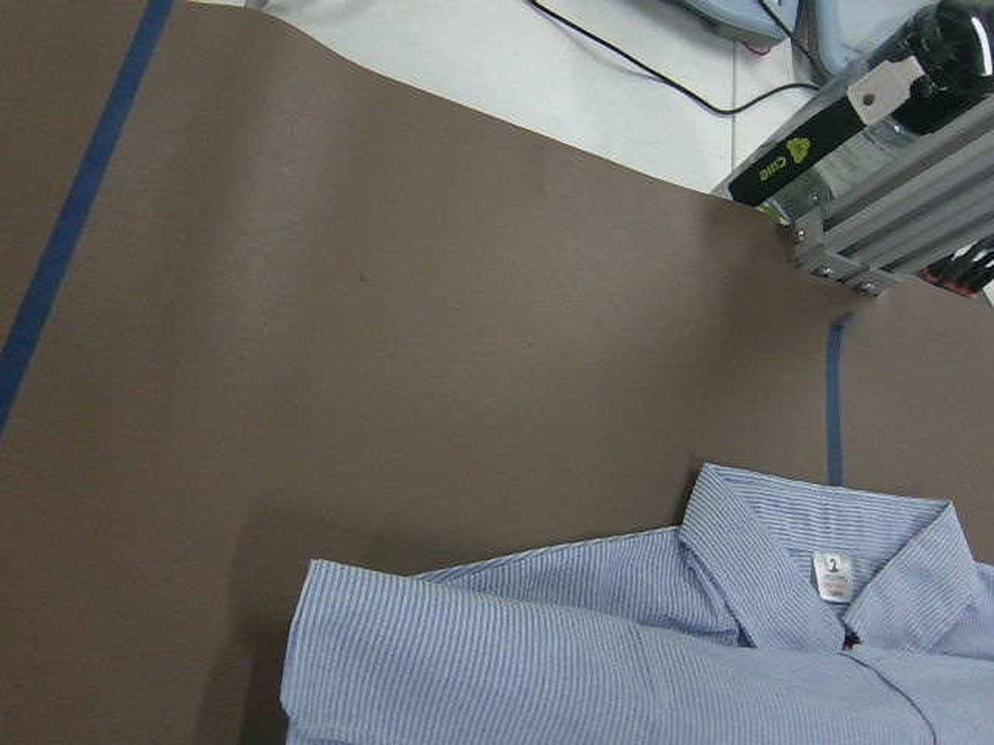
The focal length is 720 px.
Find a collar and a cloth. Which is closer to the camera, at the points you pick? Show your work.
Collar: at (743, 516), depth ~ 36.2 cm
Cloth: at (578, 632), depth ~ 26.7 cm
Compare the depths: 26.7 < 36.2
Closer to the camera: cloth
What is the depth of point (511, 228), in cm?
37.2
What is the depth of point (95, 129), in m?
0.309
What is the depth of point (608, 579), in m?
0.331
